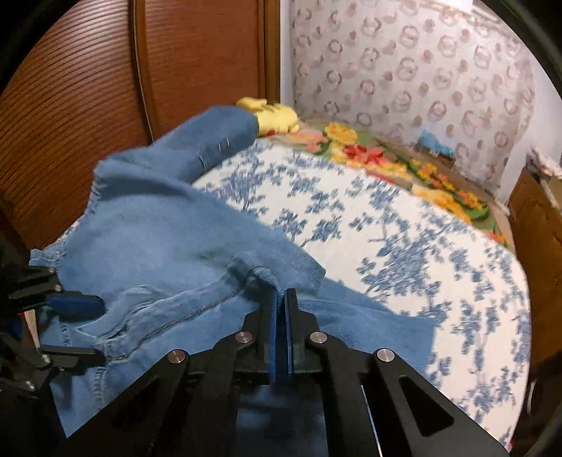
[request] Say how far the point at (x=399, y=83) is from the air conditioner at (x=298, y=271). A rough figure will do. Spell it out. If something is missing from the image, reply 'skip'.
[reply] skip
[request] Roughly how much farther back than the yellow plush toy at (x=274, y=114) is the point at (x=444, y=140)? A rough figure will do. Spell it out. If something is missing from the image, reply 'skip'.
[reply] Twelve inches
